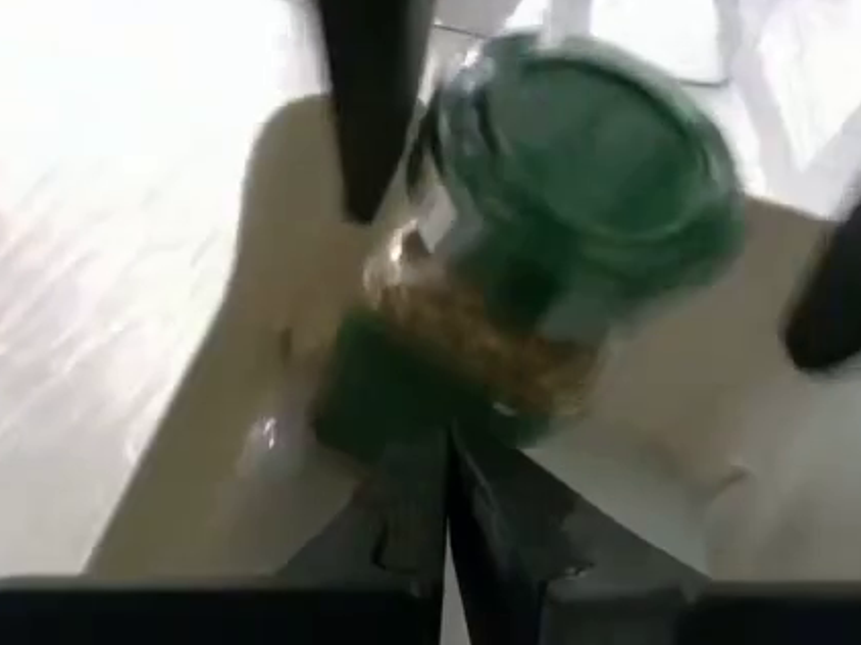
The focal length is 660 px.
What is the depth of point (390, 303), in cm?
10.6
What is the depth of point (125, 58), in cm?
25.9
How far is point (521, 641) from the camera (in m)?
0.065
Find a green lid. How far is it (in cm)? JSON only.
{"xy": [578, 150], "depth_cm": 8.9}
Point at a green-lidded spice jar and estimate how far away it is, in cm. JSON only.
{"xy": [578, 213], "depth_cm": 8.4}
